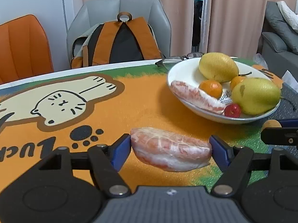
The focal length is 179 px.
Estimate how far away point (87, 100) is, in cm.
30.8
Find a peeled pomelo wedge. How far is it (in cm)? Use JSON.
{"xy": [170, 151], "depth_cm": 12.8}
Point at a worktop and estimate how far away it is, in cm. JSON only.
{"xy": [137, 108], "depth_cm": 29.7}
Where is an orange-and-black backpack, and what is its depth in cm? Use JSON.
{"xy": [122, 43], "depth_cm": 64.6}
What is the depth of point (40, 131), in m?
0.232
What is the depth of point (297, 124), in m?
0.163
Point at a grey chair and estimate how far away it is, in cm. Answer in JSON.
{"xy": [141, 7], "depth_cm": 72.9}
